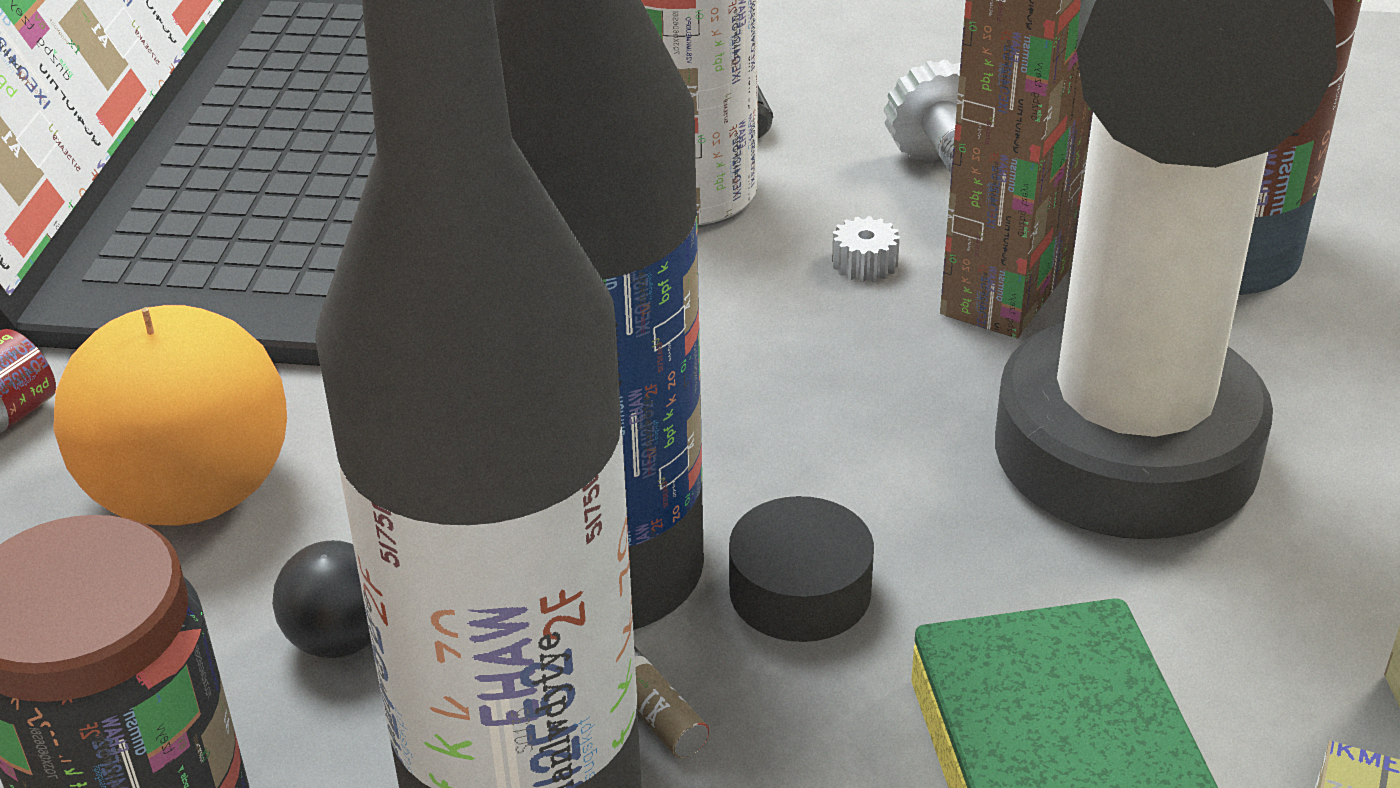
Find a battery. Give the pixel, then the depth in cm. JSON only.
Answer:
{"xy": [667, 711], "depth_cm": 58.6}

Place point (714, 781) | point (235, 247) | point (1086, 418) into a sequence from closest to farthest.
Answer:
point (714, 781) < point (1086, 418) < point (235, 247)

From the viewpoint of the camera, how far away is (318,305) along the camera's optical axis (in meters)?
0.767

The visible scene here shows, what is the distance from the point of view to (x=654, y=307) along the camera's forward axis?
0.555 metres

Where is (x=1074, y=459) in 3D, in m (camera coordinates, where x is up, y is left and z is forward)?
(-0.023, -0.134, 0.651)

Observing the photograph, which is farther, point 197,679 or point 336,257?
point 336,257

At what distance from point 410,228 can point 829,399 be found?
0.333 metres

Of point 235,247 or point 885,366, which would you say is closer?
point 885,366

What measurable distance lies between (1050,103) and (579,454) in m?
0.314

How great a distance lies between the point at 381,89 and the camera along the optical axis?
41.0 cm

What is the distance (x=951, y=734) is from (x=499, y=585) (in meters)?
0.168

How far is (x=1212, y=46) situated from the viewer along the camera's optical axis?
1.789 ft

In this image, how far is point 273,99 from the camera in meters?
0.902

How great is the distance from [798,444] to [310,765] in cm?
22.8

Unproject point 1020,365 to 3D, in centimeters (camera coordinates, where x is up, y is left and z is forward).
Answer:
(1.1, -12.2, 69.0)

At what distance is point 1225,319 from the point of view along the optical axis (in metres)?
0.635

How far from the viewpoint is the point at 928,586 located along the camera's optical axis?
648mm

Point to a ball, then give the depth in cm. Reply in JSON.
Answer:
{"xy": [322, 601], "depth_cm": 60.0}

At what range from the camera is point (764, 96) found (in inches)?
36.30
